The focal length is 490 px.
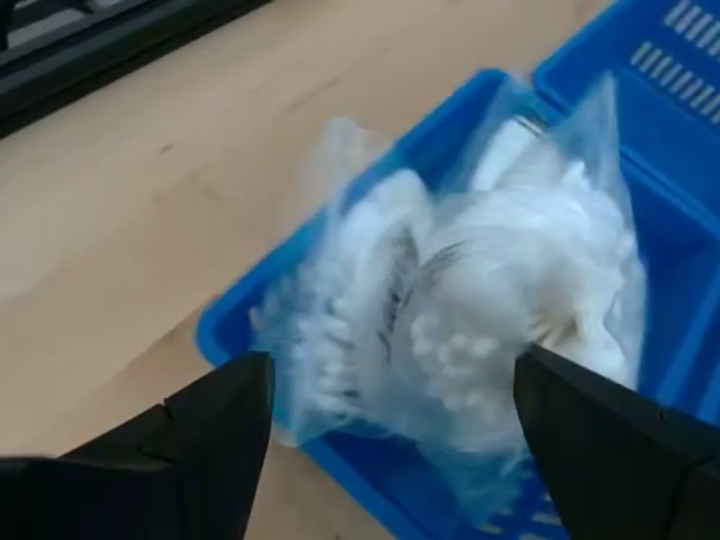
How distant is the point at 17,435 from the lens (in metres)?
0.150

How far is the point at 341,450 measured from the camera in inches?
4.59

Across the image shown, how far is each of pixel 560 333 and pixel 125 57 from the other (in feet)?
0.701

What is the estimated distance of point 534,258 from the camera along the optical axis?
132 mm

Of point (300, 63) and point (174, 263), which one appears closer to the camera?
point (174, 263)

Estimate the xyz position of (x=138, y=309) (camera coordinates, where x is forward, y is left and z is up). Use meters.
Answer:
(0.176, 0.081, -0.015)

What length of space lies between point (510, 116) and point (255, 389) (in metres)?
0.121

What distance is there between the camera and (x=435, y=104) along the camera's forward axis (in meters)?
0.252

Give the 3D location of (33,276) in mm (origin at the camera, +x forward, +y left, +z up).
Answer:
(173, 119, -2)

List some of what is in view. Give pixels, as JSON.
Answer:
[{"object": "crinkly clear-white packet", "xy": [465, 314]}]

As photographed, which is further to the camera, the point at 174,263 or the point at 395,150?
the point at 174,263

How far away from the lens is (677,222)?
17.5 centimetres

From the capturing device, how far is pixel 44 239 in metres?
0.180

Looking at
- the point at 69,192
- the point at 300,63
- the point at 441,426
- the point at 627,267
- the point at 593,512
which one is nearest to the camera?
the point at 593,512

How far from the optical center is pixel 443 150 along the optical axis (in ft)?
0.569

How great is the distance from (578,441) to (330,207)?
0.286 ft

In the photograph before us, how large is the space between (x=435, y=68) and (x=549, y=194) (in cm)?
14.4

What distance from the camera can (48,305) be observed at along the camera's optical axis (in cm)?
17.0
